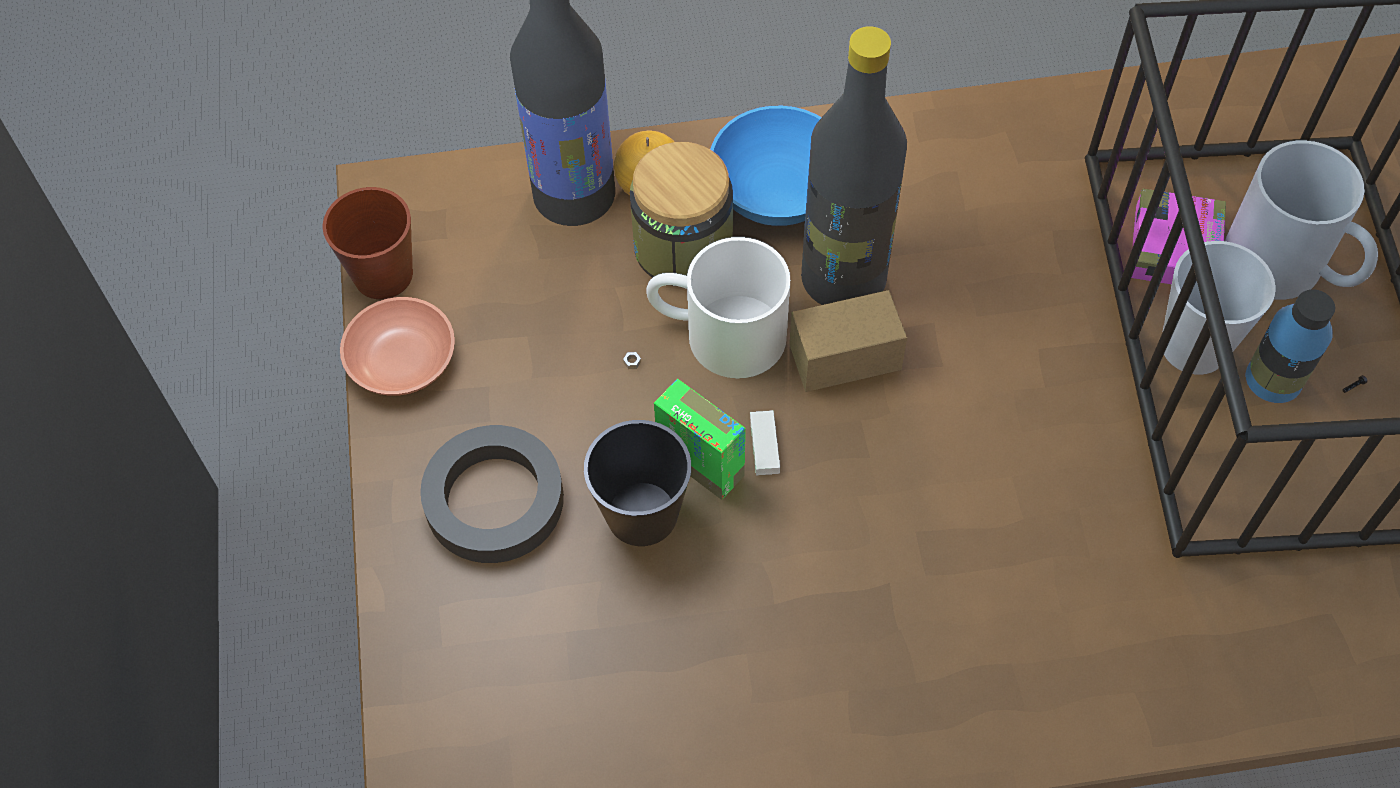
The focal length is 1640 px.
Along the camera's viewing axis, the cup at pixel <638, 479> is 135 cm out.
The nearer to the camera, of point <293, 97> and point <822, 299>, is point <822, 299>.
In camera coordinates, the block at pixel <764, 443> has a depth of 136 cm.
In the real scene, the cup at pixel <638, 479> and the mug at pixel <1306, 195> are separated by 64 cm, point to point.
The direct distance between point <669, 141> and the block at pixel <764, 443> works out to 30 cm.
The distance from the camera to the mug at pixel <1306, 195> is 143 cm.
